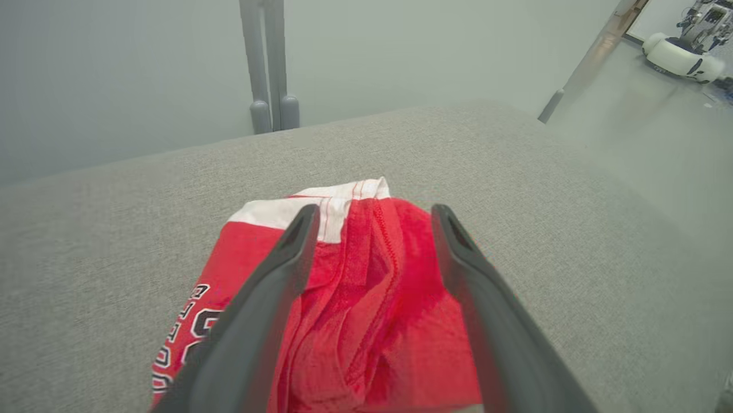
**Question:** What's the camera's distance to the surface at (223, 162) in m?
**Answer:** Maybe 0.306 m.

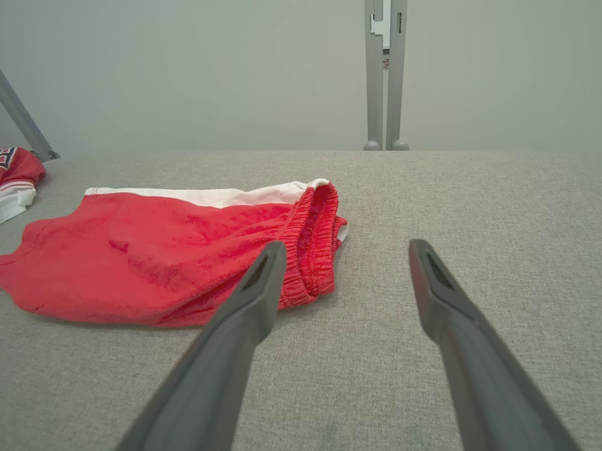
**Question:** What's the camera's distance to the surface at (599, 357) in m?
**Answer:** Maybe 0.176 m.

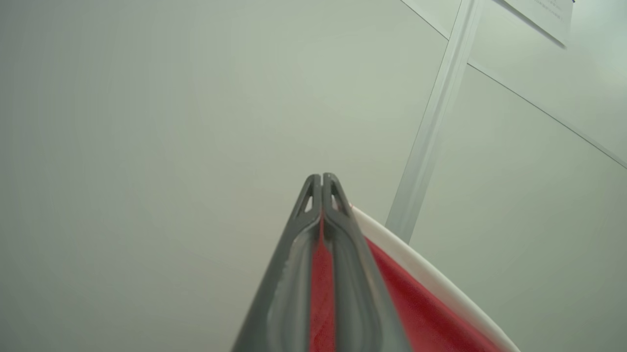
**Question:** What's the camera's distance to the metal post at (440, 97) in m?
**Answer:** Maybe 0.510 m.

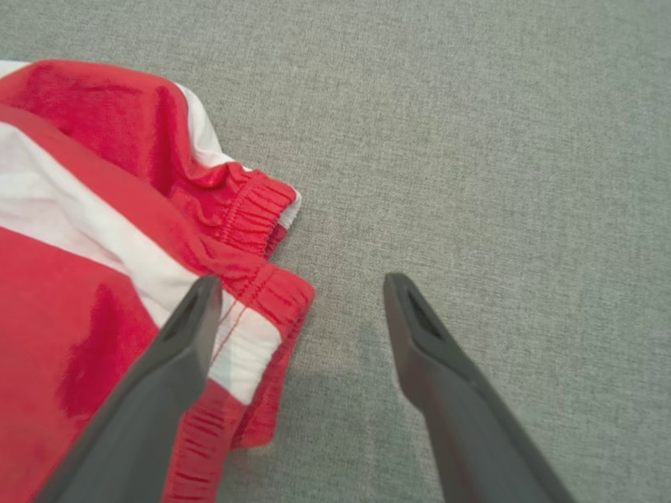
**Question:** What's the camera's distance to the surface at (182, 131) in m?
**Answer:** Maybe 0.144 m.

